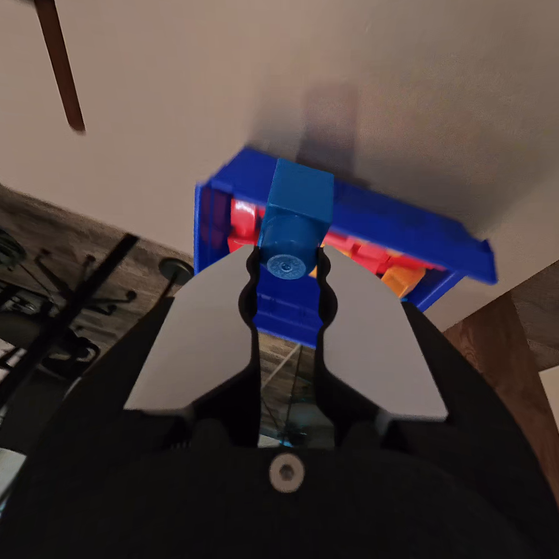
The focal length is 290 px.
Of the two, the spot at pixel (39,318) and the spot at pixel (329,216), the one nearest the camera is the spot at pixel (329,216).
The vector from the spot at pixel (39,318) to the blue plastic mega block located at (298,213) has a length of 219.4 centimeters.
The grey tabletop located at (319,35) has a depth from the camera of 23.3 centimeters.
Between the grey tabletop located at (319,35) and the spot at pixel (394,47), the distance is 6.2 centimeters.
